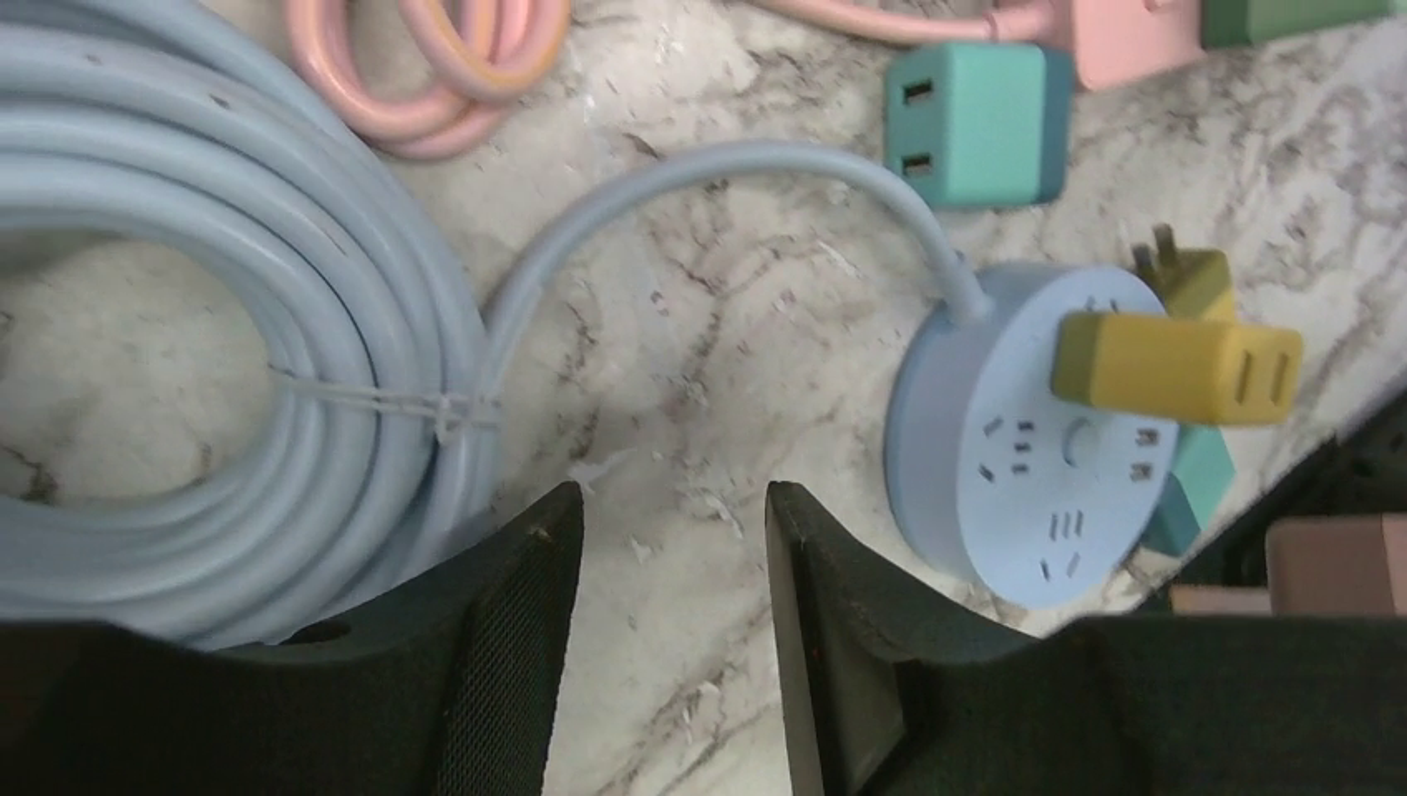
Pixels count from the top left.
<question>What's the minimum gripper opening that fits around the plug seen at column 1188, row 372, in inches? No need to be exact.</question>
<answer>1 in</answer>
<question>Compute the norm of the vector from the green socket block seen at column 979, row 95 to the plug seen at column 1188, row 372. (in inches) No need to be exact.</question>
<answer>3 in</answer>
<question>please estimate depth for the green socket block seen at column 979, row 95
(in inches) No need to be exact.</question>
<answer>7 in</answer>
